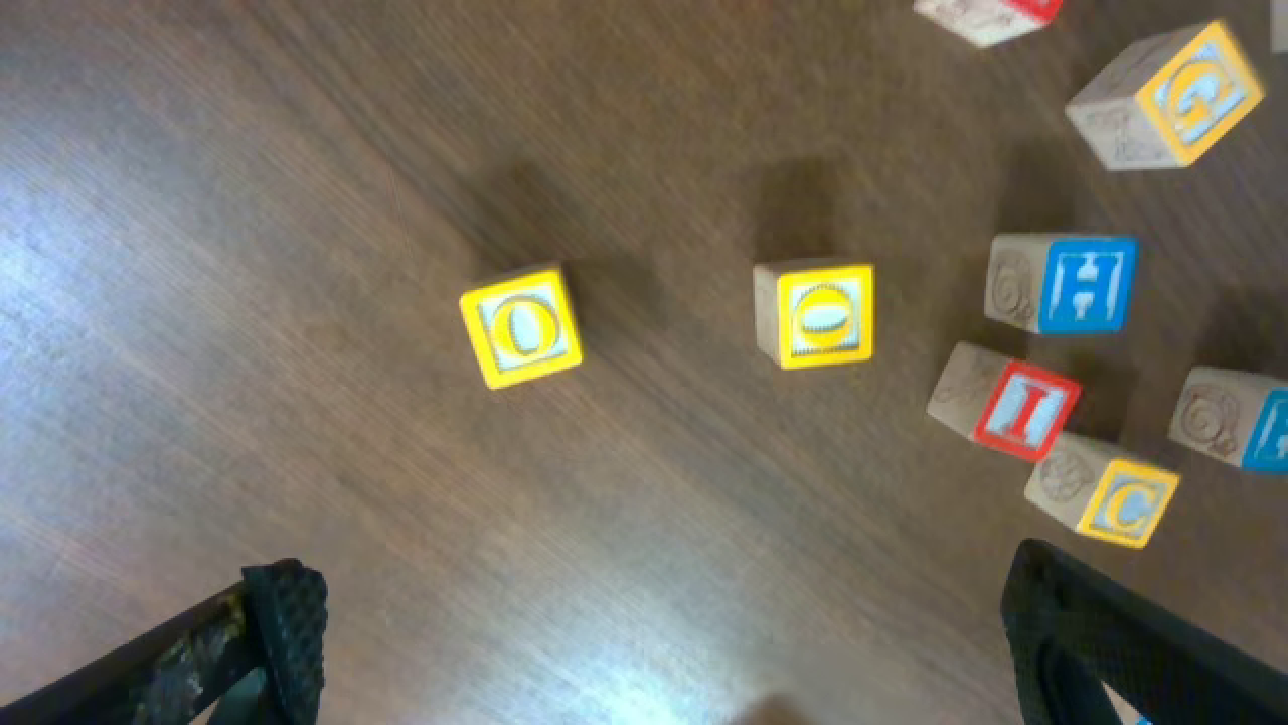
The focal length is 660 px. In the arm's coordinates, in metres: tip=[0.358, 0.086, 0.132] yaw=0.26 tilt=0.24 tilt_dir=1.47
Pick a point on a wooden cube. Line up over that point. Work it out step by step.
Wooden cube: pixel (1164, 101)
Where the gripper would land: (607, 366)
Error right in the picture ~ 0.168 m
Error up in the picture ~ 0.089 m
Picture right, in the arm's axes = (cos(yaw), sin(yaw)) = (cos(0.26), sin(0.26)) = (0.966, 0.257)
Picture up, in the arm's axes = (-sin(yaw), cos(yaw)) = (-0.257, 0.966)
Move = error right * picture right + error up * picture up = 0.168 * (0.966, 0.257) + 0.089 * (-0.257, 0.966) = (0.139, 0.129) m
New position = tip + move = (0.358, 0.086) + (0.139, 0.129) = (0.497, 0.215) m
Distance to move = sqrt(0.139**2 + 0.129**2) = 0.190 m
Lined up to begin with (within 0.02 m)? 0.190 >= 0.02, so no
